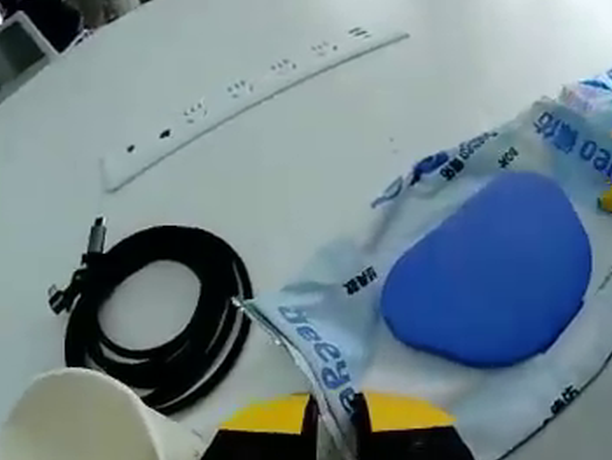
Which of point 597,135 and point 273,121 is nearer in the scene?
point 597,135

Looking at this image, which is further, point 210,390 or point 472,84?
point 472,84

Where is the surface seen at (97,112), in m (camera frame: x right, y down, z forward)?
(-0.230, -0.128, 0.344)

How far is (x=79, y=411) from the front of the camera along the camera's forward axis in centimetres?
8.5

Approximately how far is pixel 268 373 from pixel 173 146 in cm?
18.9

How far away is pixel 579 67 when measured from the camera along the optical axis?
0.763 ft

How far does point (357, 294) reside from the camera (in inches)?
5.93

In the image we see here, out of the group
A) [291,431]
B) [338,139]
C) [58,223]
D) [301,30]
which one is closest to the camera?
[291,431]

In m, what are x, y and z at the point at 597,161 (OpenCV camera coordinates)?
(0.152, -0.037, 0.148)

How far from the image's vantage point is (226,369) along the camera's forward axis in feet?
0.508

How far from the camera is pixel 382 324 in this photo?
0.467 feet

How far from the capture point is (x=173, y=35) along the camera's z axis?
0.425m

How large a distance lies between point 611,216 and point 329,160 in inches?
6.41

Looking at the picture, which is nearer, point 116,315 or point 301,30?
point 116,315

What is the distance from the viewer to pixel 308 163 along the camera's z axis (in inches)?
8.72

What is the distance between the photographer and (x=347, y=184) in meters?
0.205

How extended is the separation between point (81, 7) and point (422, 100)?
2.449 m

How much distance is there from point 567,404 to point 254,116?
26.1cm

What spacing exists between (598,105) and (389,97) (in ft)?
0.484

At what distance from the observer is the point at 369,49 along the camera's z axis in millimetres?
290

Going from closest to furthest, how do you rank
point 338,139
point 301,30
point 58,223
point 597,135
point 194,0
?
point 597,135, point 338,139, point 58,223, point 301,30, point 194,0

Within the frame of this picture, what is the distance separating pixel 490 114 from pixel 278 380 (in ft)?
0.677

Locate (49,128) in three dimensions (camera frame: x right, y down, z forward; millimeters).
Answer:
(-321, -127, 368)
